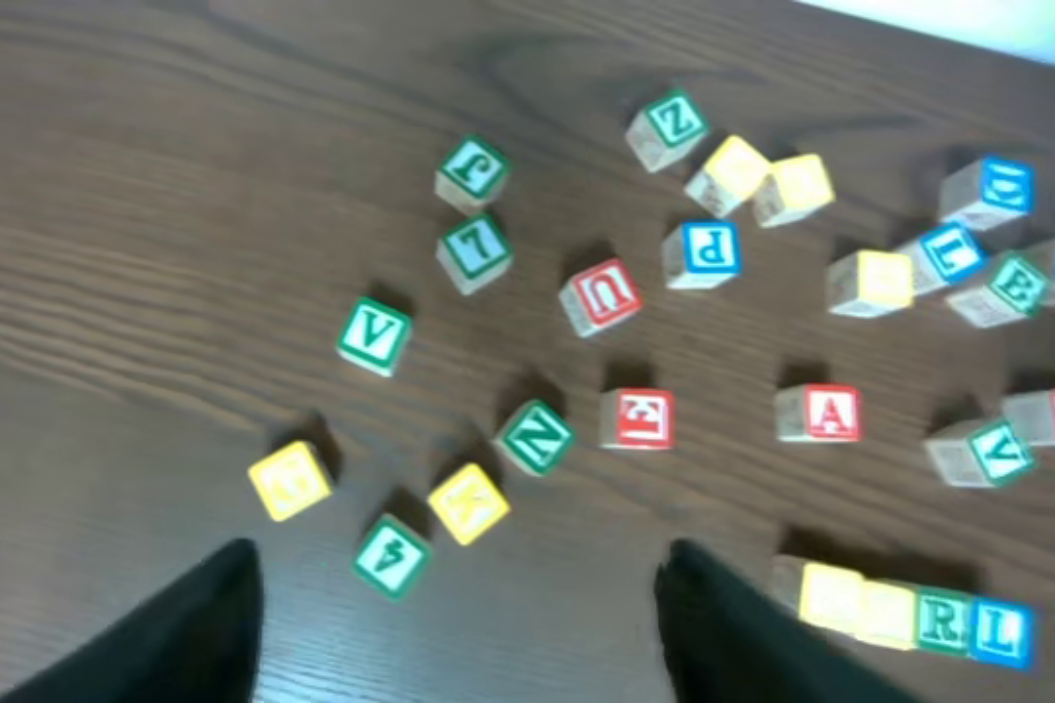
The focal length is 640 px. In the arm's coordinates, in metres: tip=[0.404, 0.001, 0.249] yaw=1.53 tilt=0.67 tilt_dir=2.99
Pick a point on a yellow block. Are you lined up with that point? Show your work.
Yellow block: pixel (887, 612)
Where the gripper would land, going straight down: (410, 509)
Gap right in the image ≈ 0.245 m
Gap up in the image ≈ -0.050 m
Image right, in the arm's axes = (cos(yaw), sin(yaw)) = (cos(1.53), sin(1.53)) = (0.041, 0.999)
Image up, in the arm's axes = (-sin(yaw), cos(yaw)) = (-0.999, 0.041)
Move = gap right · image right + gap up · image up = 0.245 · (0.041, 0.999) + (-0.050) · (-0.999, 0.041) = (0.060, 0.243) m
Goal = tip + move = (0.404, 0.001) + (0.060, 0.243) = (0.464, 0.244) m
Length of the move = √(0.060² + 0.243²) = 0.250 m
Lined up (within 0.02 m)? 0.250 ≥ 0.02, so no
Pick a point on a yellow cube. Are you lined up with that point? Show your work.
Yellow cube: pixel (288, 475)
Where the gripper would land, going straight down: (410, 509)
Gap right in the image ≈ -0.062 m
Gap up in the image ≈ 0.016 m
Image right, in the arm's axes = (cos(yaw), sin(yaw)) = (cos(1.53), sin(1.53)) = (0.041, 0.999)
Image up, in the arm's axes = (-sin(yaw), cos(yaw)) = (-0.999, 0.041)
Move = gap right · image right + gap up · image up = -0.062 · (0.041, 0.999) + 0.016 · (-0.999, 0.041) = (-0.019, -0.061) m
Goal = tip + move = (0.404, 0.001) + (-0.019, -0.061) = (0.385, -0.060) m
Length of the move = √((-0.019)² + (-0.061)²) = 0.064 m
Lined up (within 0.02 m)? 0.064 ≥ 0.02, so no
